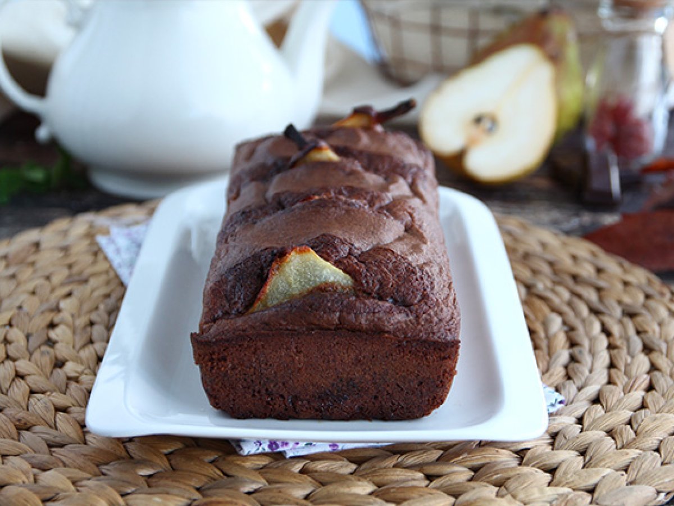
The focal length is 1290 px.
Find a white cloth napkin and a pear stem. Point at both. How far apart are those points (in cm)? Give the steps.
White cloth napkin: pixel (122, 266), depth ~ 63.5 cm
Pear stem: pixel (387, 111), depth ~ 63.4 cm
Difference across the image ~ 15.1 cm
Depth difference = 63.5 - 63.4 = 0.1 cm
Distance = sqrt(difference across the image**2 + depth difference**2) = sqrt(15.1**2 + 0.1**2) = 15.1 cm
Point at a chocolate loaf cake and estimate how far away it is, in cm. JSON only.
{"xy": [329, 280], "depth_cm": 50.7}
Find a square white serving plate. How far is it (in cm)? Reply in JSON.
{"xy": [174, 311], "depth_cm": 57.7}
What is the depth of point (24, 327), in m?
0.588
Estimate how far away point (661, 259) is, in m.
0.683
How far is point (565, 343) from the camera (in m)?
0.586
